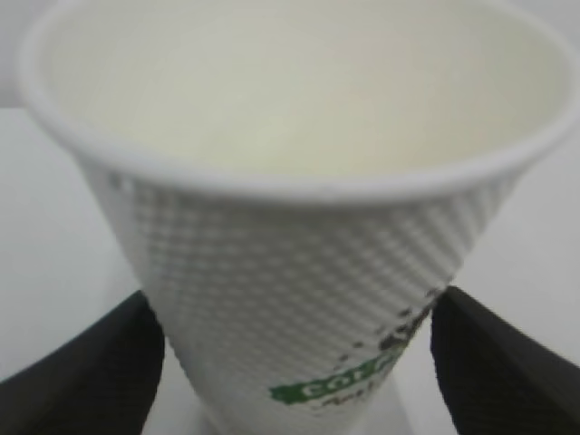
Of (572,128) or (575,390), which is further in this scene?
(572,128)

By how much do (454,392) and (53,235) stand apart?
6.53 inches

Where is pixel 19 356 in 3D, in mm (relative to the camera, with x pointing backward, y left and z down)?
(-149, 90, 51)

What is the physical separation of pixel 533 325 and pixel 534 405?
0.110 metres

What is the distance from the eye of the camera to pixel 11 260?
17.9cm

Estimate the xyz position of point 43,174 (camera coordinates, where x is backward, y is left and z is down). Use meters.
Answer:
(-0.219, 0.120, -0.014)

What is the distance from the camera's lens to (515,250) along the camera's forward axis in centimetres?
19.7

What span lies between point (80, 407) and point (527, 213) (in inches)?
8.17

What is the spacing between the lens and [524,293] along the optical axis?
18.0cm

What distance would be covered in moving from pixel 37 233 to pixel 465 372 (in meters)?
0.174

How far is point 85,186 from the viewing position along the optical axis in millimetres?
214

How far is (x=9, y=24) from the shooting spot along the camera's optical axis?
10.13 inches

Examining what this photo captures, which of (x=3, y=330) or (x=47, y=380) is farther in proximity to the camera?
(x=3, y=330)

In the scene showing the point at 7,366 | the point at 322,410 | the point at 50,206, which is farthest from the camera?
the point at 50,206

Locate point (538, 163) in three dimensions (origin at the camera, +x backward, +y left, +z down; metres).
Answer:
(-0.245, -0.135, -0.021)

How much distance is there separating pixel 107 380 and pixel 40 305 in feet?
0.323

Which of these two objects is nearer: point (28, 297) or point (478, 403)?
point (478, 403)

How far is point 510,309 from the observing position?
0.571 ft

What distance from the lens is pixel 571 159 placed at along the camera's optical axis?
252 mm

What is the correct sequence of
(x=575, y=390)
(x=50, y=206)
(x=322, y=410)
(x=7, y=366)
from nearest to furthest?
(x=575, y=390) < (x=322, y=410) < (x=7, y=366) < (x=50, y=206)

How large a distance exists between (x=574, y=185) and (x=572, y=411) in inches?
8.00

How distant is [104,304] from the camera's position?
16.6cm

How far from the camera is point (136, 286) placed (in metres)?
0.172
